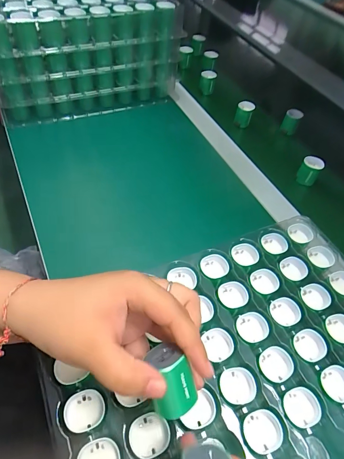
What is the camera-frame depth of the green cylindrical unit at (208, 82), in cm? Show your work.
Opposite edges: (211, 70), (204, 95)
Physical size across the view: about 5.2 cm
Size in the image = sqrt((211 - 204)^2 + (95 - 70)^2) = 26 px
Focal length: about 310 px
Depth = focal length * physical size / size in the image = 310 * 5.2 / 26 = 62.0 cm
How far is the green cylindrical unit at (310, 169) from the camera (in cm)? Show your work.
Opposite edges: (317, 157), (302, 185)
Physical size across the view: about 4.9 cm
Size in the image = sqrt((317 - 302)^2 + (185 - 157)^2) = 32 px
Depth = focal length * physical size / size in the image = 310 * 4.9 / 32 = 47.5 cm
